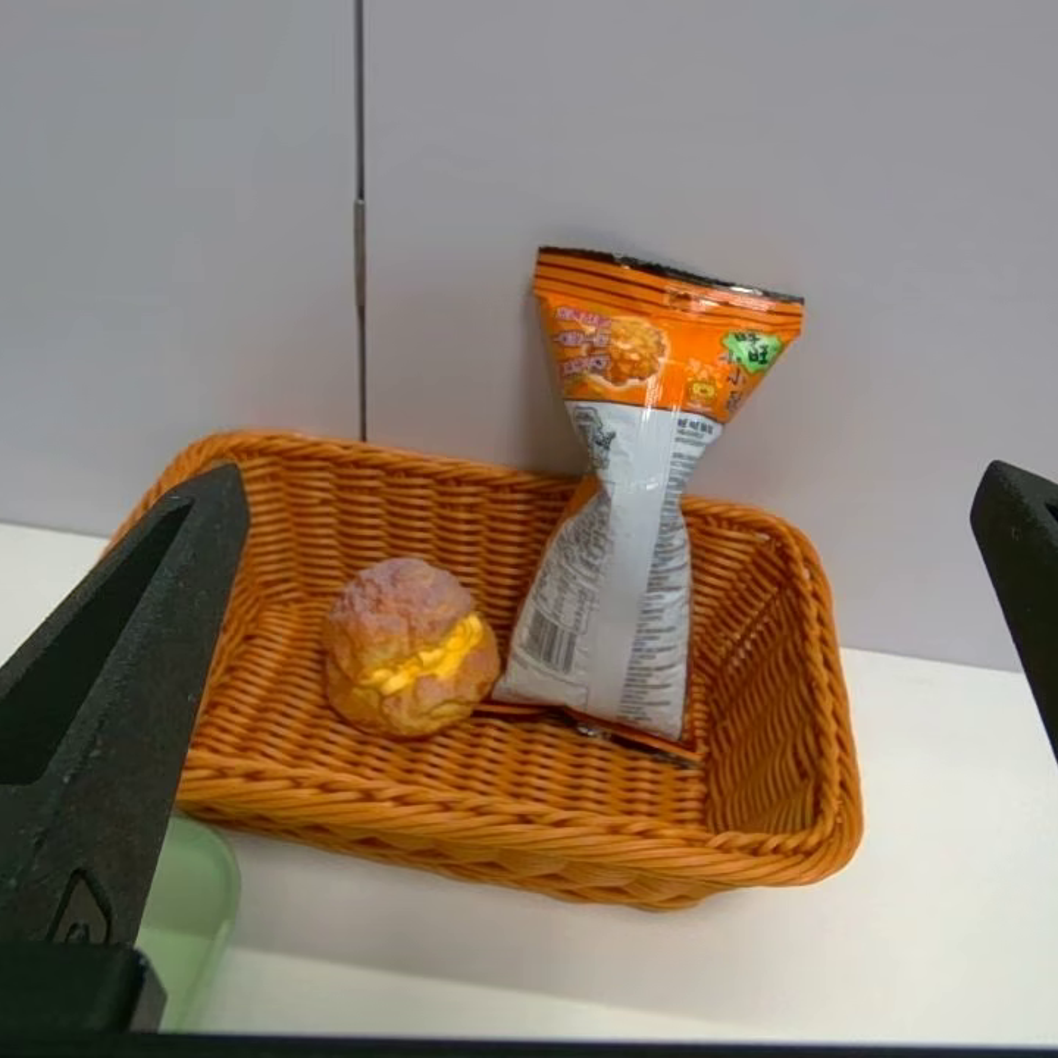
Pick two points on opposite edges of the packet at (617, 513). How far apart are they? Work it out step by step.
Actual size ≈ 18.6 cm
Opposite edges: (571, 710), (675, 269)
Size in pixels = √((675 − 571)² + (710 − 269)²) = 453 px
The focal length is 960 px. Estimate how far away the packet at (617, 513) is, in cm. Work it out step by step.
Depth = focal length × actual size / size in pixels = 960 × 18.6 / 453 = 39.4 cm
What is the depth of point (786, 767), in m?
0.361
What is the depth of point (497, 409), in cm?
43.8
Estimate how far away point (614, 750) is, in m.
0.428
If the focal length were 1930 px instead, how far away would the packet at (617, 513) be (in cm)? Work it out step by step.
Depth = focal length × actual size / size in pixels = 1930 × 18.6 / 453 = 79.2 cm
